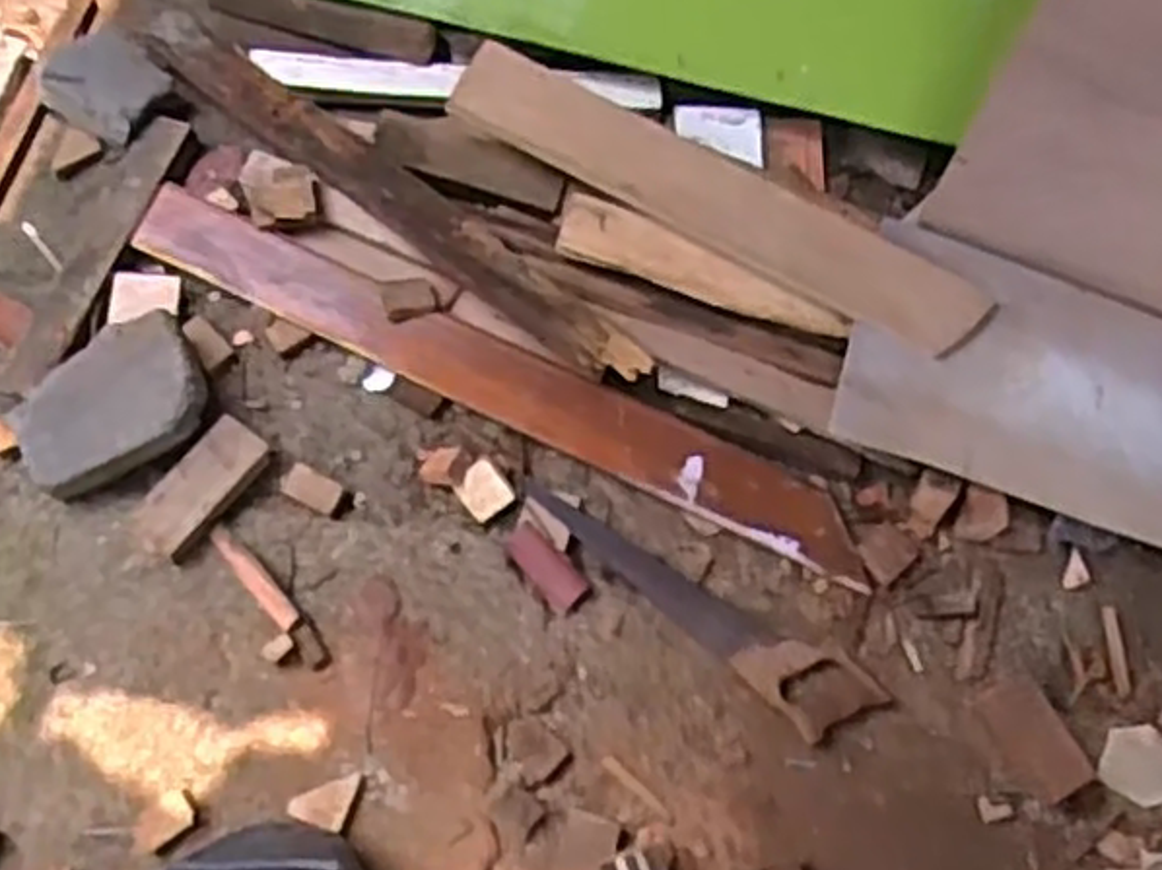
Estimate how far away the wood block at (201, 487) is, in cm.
141.3
